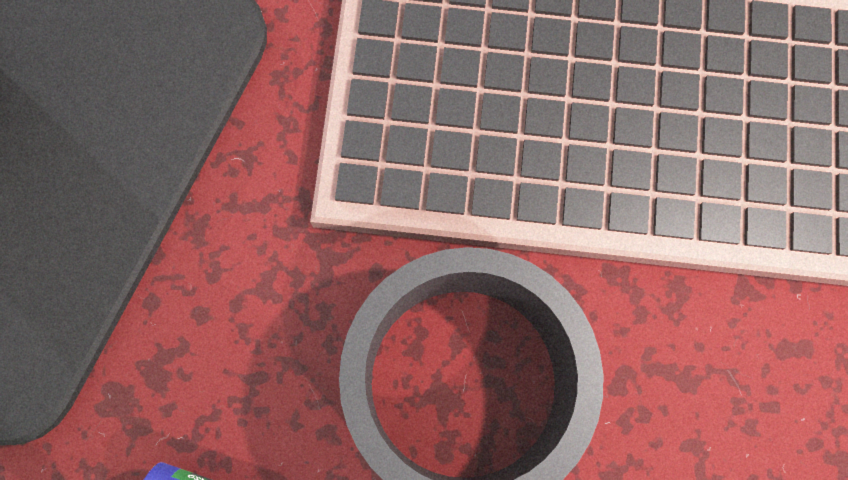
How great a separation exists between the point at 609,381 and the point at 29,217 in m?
0.252

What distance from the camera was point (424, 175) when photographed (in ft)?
1.094

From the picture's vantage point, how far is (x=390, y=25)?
34.5 centimetres

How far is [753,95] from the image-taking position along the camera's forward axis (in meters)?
0.340

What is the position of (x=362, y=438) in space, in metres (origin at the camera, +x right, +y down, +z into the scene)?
(-0.022, 0.069, 0.277)

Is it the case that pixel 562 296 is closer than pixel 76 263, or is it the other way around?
pixel 562 296

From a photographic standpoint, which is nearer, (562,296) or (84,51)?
(562,296)

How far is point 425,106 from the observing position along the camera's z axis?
1.106 feet

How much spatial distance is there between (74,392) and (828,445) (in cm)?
30.8

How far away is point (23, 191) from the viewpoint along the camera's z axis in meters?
0.334

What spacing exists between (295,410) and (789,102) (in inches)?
9.77

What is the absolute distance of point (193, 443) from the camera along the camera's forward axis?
322 millimetres

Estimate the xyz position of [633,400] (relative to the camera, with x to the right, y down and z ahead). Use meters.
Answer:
(0.087, 0.067, 0.328)

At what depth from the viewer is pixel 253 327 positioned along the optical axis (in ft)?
1.092

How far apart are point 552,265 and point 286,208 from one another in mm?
118

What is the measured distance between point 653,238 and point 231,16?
0.208m

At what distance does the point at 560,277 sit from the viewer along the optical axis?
339mm

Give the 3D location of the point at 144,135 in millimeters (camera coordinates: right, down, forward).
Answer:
(-120, -45, 340)

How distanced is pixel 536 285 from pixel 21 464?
21.9 centimetres

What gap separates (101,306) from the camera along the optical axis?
324 millimetres
